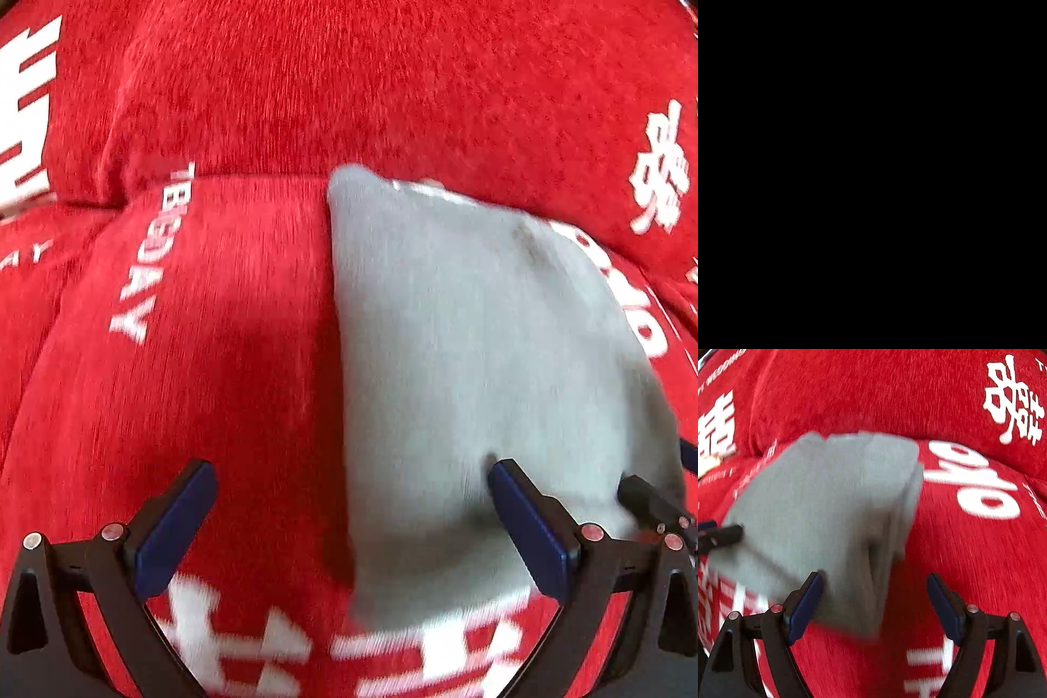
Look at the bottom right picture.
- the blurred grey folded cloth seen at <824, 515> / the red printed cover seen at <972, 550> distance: 5.9 inches.
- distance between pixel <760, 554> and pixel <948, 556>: 7.0 inches.
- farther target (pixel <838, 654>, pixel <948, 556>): Pixel <948, 556>.
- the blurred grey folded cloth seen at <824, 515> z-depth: 5.9 inches.
